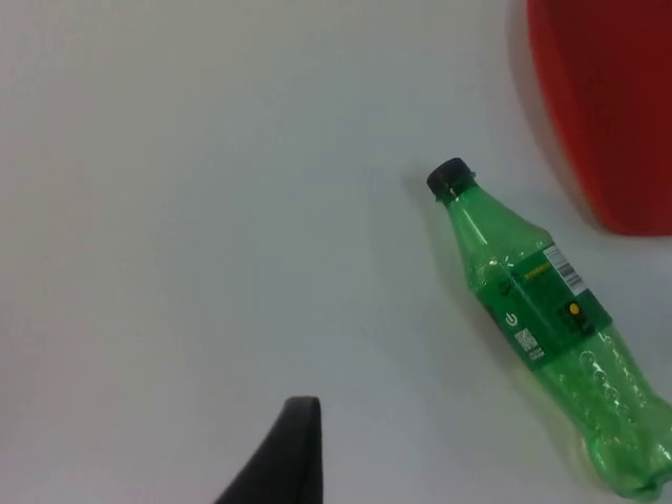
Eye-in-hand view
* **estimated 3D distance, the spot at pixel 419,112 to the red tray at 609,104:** 6.3 inches
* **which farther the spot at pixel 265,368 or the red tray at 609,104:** the red tray at 609,104
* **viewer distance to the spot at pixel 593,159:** 18.9 inches
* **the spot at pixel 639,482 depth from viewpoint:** 14.8 inches
